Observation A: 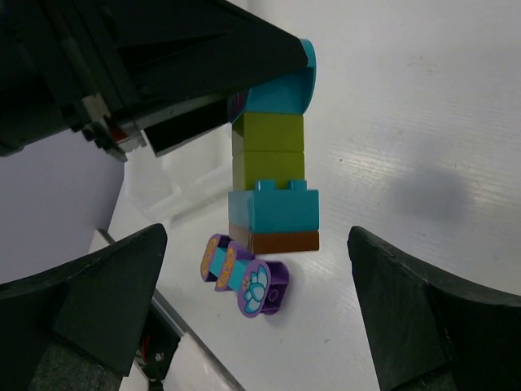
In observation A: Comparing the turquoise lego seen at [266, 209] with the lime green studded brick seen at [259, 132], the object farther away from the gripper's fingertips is the lime green studded brick.
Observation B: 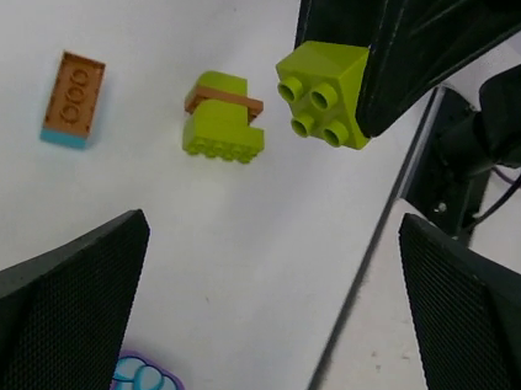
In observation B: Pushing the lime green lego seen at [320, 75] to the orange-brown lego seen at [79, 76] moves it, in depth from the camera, farther
